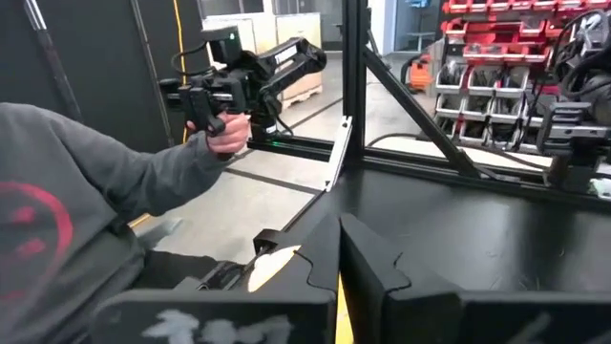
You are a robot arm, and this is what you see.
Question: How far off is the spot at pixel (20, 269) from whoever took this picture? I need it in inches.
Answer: 17.0 in.

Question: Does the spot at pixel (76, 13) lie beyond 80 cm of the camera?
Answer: Yes.

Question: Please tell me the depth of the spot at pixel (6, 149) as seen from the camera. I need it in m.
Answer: 0.449 m.

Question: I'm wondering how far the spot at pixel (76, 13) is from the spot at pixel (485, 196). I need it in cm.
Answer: 232.5 cm.

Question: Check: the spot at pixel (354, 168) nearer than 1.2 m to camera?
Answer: Yes.

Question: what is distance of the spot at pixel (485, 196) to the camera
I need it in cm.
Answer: 50.0 cm.

